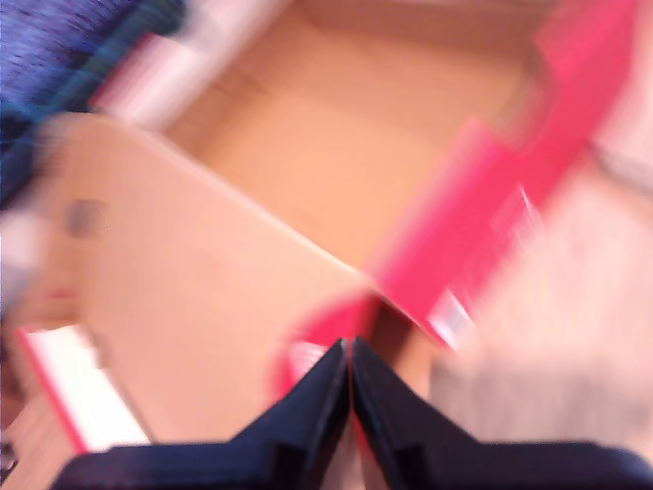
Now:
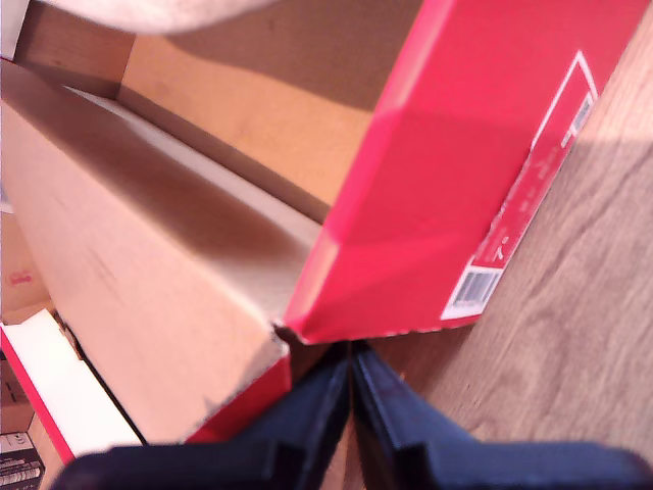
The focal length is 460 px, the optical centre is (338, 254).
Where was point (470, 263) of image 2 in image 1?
[451, 284]
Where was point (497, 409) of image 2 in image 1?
[447, 405]
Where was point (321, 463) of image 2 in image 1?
on the gripper
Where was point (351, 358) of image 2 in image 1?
on the gripper
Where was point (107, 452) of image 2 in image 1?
on the gripper
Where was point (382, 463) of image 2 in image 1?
on the gripper
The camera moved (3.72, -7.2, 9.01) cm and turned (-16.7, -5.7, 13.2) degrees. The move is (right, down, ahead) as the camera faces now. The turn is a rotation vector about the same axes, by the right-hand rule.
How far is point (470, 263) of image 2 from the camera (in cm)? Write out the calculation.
Same point in image 1: (451, 284)
Lens distortion: small
Corrected for the turn = (451, 284) rotated by (16.7, 5.7, -13.2) degrees = (494, 114)
Shift in y = 114 − 263 = -149 px
Pixels from centre = 114 − 254 = -140 px
Depth = (focal length × move down − pixels from centre × move ahead) ÷ shift = (460 × (-7.2) − (-140) × 9.01) ÷ (-149) = (-3312 − (-1261.4)) ÷ (-149) = -2050.6 ÷ (-149) = 13.8 cm
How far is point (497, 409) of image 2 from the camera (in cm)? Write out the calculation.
Same point in image 1: (447, 405)
Lens distortion: small
Corrected for the turn = (447, 405) rotated by (16.7, 5.7, -13.2) degrees = (507, 236)
Shift in y = 236 − 409 = -173 px
Pixels from centre = 236 − 254 = -18 px
Depth = (focal length × move down − pixels from centre × move ahead) ÷ shift = (460 × (-7.2) − (-18) × 9.01) ÷ (-173) = (-3312 − (-162.18)) ÷ (-173) = -3149.82 ÷ (-173) = 18.2 cm
